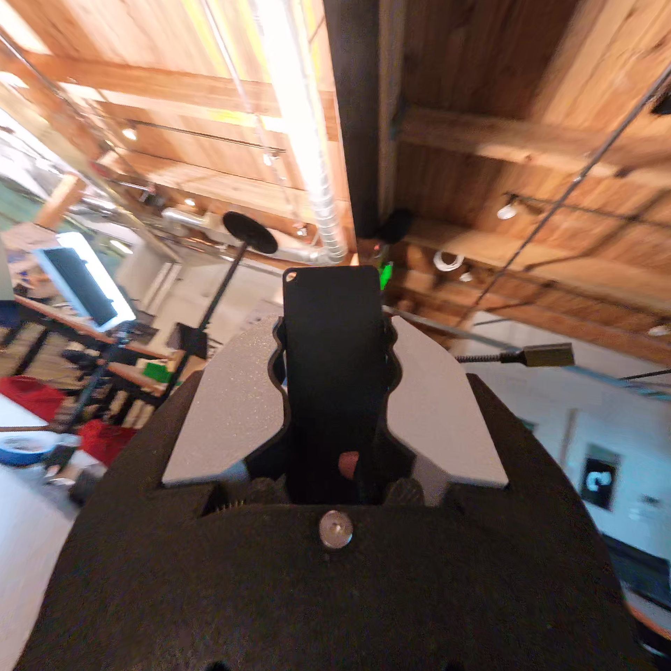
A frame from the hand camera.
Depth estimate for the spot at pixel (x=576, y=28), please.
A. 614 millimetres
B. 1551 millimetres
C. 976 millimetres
B
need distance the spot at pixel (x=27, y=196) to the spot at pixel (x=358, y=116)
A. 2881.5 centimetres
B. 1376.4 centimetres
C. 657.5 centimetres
C
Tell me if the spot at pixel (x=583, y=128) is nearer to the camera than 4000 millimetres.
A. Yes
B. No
A
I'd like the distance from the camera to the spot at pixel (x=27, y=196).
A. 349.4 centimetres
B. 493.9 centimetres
B
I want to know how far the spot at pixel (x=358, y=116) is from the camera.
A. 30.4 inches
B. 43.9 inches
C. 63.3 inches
C
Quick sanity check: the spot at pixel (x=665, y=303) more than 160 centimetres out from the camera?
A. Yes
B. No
A
